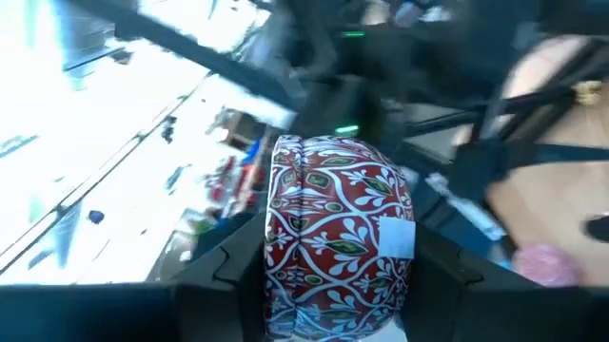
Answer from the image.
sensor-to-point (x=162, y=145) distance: 358 centimetres
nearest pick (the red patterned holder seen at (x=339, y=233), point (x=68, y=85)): the red patterned holder seen at (x=339, y=233)
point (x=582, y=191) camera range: 42 centimetres
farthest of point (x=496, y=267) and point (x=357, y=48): point (x=357, y=48)
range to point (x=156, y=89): 344 centimetres
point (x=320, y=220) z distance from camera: 8 centimetres
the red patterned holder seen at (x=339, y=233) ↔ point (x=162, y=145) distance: 388 centimetres
